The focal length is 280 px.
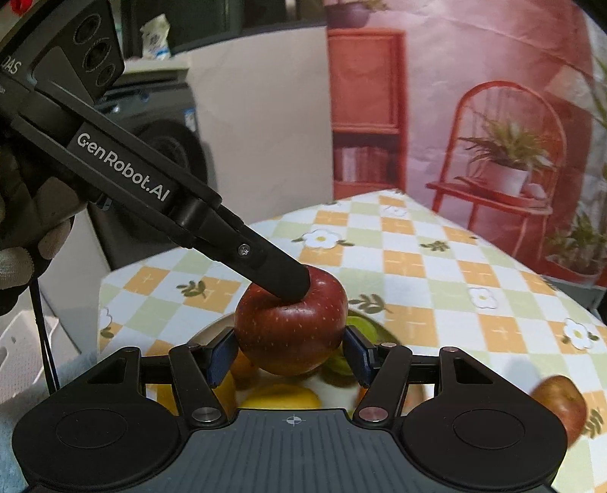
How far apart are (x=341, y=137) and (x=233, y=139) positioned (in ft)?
1.938

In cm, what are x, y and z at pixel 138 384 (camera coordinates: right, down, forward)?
(-4.2, 3.3, 6.5)

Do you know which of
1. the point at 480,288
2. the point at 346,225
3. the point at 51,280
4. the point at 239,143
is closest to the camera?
the point at 480,288

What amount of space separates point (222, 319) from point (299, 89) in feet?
3.267

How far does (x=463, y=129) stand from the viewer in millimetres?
593

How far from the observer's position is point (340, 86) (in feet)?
2.081

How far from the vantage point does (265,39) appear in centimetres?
83.8

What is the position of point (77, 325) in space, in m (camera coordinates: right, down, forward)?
(-0.712, 0.198, 0.727)

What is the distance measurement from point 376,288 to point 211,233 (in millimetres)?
256

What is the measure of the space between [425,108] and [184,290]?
70.9 centimetres

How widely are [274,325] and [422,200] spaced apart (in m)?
0.772

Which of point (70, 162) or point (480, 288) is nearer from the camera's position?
point (70, 162)

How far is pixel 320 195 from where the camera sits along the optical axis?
1.151 meters

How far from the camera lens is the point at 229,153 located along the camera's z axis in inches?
45.76

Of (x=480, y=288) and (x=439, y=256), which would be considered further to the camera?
(x=439, y=256)

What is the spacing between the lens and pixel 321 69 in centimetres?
85.7

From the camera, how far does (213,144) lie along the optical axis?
1.155m

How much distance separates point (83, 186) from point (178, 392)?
0.099 m

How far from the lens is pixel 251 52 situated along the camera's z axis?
882 millimetres

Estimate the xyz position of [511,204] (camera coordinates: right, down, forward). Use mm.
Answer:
(662, -184, 644)

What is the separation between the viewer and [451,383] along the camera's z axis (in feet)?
0.204

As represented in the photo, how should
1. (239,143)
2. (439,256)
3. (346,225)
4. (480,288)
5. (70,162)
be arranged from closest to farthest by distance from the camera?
(70,162) < (480,288) < (439,256) < (346,225) < (239,143)

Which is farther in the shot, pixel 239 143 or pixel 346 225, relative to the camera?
pixel 239 143
